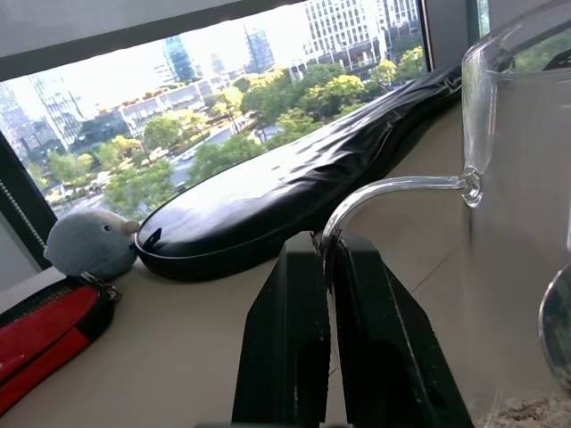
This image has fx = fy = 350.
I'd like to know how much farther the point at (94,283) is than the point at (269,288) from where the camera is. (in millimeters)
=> Depth difference is 338mm.
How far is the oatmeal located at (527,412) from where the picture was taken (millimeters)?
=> It's 130mm away.
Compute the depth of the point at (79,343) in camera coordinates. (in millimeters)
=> Approximately 327mm.
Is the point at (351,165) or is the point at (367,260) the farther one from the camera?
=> The point at (351,165), I'd say.
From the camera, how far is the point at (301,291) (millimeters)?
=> Looks like 68mm.
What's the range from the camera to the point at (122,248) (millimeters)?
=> 450mm or so.
